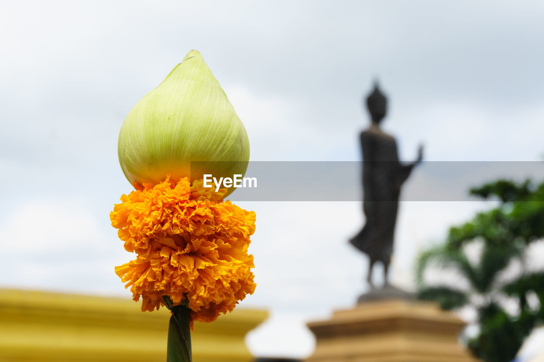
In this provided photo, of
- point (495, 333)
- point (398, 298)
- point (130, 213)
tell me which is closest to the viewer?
point (130, 213)

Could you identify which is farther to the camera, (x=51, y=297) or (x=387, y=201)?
(x=387, y=201)

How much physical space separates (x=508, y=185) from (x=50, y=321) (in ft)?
24.1

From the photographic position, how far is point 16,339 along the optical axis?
356cm

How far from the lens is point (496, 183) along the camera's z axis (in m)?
9.07

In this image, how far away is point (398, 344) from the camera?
5.23 meters

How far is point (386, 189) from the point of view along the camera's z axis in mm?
6020

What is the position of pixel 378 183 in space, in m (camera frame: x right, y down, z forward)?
(1.05, 0.03, 6.04)

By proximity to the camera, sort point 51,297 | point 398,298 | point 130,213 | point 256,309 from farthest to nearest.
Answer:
point 398,298, point 256,309, point 51,297, point 130,213

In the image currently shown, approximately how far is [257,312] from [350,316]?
54.7 inches

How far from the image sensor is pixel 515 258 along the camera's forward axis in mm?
11922

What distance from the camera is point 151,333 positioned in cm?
411

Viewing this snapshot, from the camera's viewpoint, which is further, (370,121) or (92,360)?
(370,121)

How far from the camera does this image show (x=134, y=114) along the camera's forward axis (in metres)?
1.46

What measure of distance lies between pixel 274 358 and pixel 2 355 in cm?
356

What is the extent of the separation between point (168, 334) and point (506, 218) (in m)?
8.58

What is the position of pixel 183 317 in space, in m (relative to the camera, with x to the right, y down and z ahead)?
(-0.21, 0.32, 1.43)

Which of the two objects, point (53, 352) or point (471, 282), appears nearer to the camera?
point (53, 352)

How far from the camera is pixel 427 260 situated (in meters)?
12.0

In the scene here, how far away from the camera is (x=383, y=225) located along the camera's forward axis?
19.6ft

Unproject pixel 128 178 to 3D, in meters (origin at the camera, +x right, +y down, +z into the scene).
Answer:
(-0.36, -0.01, 1.53)

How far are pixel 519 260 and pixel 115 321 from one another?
976 cm

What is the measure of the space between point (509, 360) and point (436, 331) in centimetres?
703
